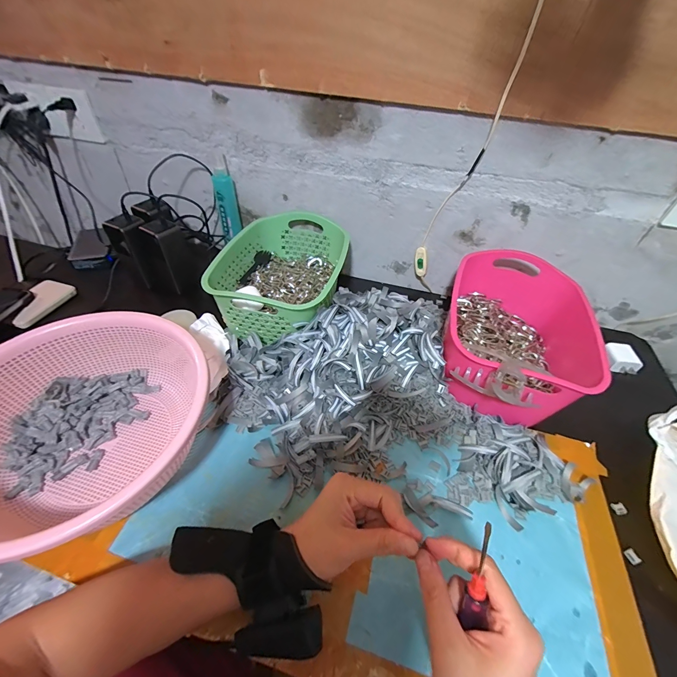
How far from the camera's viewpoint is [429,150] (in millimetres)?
503

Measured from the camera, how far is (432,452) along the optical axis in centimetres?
42.9

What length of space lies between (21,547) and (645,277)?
87.5 cm

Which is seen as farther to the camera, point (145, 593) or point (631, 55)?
point (631, 55)

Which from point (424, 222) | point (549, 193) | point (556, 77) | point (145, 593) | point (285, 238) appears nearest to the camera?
point (145, 593)

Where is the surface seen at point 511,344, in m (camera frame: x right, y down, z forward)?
(0.287, 0.010, 0.529)

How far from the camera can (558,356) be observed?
0.507 meters

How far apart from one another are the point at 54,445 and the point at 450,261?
0.680 metres

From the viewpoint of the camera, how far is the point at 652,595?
1.109ft

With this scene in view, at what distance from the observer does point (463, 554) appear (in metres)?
0.236

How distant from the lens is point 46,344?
414 millimetres

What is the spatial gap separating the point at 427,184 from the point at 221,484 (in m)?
0.544

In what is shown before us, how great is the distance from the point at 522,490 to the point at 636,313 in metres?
0.452

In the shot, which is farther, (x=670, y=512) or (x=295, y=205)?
(x=295, y=205)

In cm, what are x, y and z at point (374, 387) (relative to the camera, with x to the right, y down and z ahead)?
(5.1, 6.9, 45.1)

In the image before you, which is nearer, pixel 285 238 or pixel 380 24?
pixel 380 24

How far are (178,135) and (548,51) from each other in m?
0.586

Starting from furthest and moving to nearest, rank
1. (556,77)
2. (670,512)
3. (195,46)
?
(195,46) > (556,77) > (670,512)

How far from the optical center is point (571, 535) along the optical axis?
368 millimetres

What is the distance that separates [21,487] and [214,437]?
0.681ft

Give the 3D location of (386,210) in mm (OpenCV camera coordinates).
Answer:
(89, -237, 589)

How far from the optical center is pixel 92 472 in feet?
1.250

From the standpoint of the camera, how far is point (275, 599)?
0.268 m
